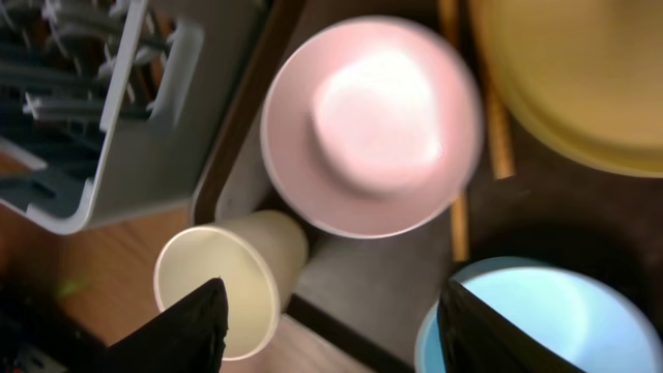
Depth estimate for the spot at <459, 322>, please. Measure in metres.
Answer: Approx. 0.078 metres.
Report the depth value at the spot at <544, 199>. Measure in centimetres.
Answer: Approx. 21.2 centimetres.
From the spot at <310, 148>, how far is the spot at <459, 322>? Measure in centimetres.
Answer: Approx. 15.8 centimetres.
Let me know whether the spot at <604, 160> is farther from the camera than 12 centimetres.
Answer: Yes.
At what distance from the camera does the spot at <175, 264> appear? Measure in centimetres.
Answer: Approx. 19.3 centimetres.
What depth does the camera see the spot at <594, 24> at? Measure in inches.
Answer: Approx. 7.5 inches.
